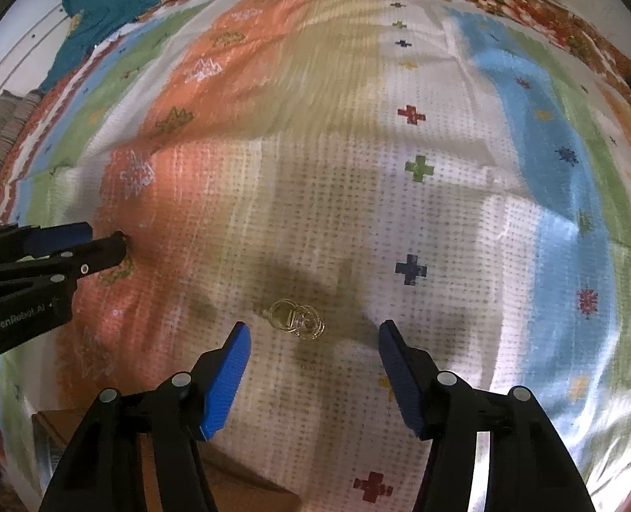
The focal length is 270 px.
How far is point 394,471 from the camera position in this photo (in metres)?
0.095

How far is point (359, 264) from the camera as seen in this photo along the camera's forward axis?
0.437ft

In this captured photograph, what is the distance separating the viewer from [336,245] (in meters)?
0.137

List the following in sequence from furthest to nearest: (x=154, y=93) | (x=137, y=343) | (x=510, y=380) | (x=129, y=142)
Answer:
1. (x=154, y=93)
2. (x=129, y=142)
3. (x=137, y=343)
4. (x=510, y=380)

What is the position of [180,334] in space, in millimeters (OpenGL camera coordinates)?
(-76, -43, -132)

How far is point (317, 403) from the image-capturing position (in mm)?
116

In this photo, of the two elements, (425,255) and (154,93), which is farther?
(154,93)

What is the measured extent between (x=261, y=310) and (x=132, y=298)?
0.293 feet

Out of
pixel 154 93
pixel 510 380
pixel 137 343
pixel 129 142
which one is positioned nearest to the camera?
pixel 510 380

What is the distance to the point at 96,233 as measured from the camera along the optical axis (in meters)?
0.155

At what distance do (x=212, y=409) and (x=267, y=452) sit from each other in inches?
2.69

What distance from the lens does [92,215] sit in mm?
159

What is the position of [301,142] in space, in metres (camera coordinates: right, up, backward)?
(-0.008, 0.067, -0.147)

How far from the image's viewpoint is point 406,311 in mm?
123

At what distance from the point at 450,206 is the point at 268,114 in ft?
0.428

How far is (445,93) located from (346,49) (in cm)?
9.9

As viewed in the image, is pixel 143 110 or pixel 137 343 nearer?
pixel 137 343

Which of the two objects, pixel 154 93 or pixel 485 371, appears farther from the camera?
pixel 154 93

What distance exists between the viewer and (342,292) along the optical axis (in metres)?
0.130

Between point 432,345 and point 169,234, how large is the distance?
163 millimetres

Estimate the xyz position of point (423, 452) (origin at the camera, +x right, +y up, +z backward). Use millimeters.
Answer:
(52, -95, -96)

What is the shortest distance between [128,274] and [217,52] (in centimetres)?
23.6

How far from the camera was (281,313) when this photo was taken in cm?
13.0
